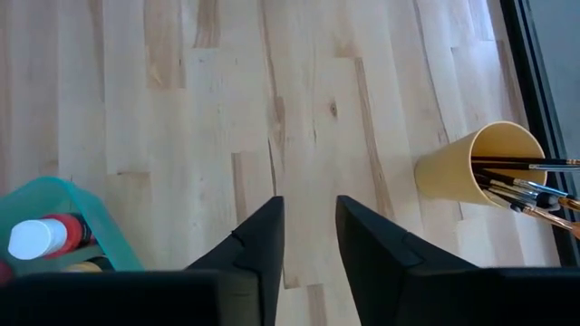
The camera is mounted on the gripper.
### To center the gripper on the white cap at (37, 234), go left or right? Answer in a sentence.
To line up with the white cap at (37, 234), the gripper must shift left.

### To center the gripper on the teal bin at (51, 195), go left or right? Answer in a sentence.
To line up with the teal bin at (51, 195), the gripper must shift left.

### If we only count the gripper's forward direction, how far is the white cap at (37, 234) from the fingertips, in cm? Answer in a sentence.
In the gripper's forward direction, the gap from the tips to the white cap at (37, 234) measures 7.6 cm.

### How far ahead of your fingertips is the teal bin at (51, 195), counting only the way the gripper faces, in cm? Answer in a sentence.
Ignoring sideways offset, the teal bin at (51, 195) is ahead of the fingertips along the approach axis by 14.6 cm.

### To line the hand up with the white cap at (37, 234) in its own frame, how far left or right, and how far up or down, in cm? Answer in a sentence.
The in-plane displacement from the gripper axis to the white cap at (37, 234) amounts to 18.6 cm to the left and 6.5 cm down.

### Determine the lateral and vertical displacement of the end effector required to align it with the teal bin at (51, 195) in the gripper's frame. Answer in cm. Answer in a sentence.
Aligning the claw with the teal bin at (51, 195) in the end effector's frame takes 23.2 cm to the left and 7.0 cm down.

